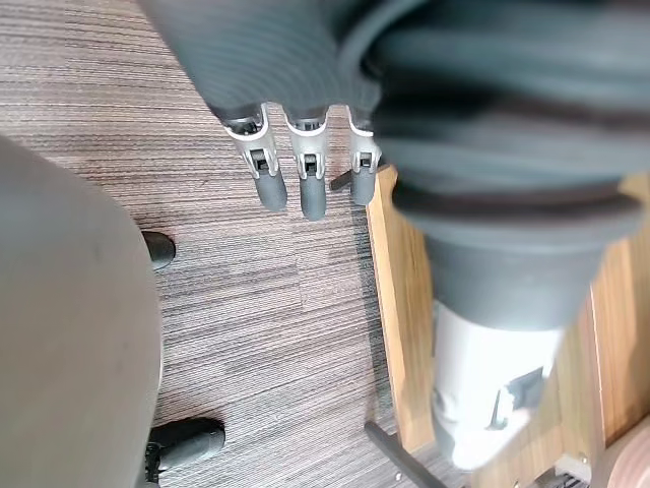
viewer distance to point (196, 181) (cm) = 51
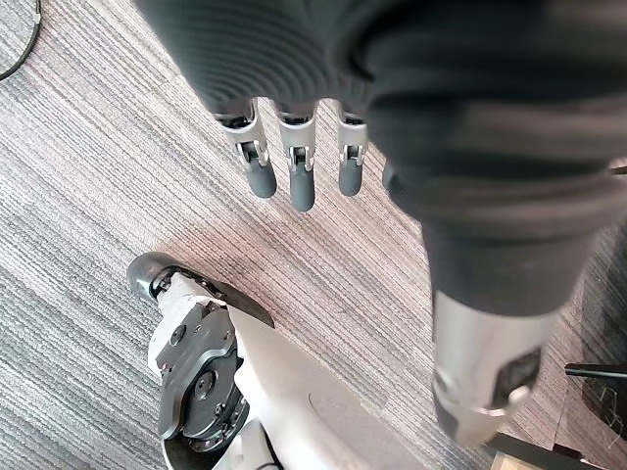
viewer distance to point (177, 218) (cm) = 48
